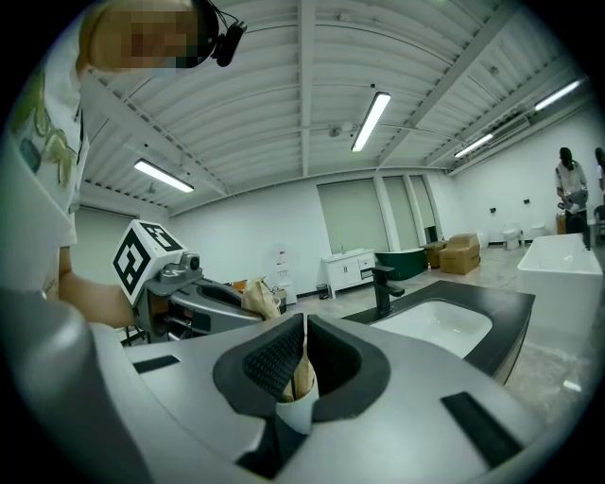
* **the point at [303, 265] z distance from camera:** 133.5 in
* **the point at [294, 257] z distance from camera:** 133.7 in
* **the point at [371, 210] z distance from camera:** 143.7 in
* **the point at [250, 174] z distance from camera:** 118.4 in
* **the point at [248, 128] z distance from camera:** 69.0 in
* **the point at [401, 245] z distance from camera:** 142.3 in
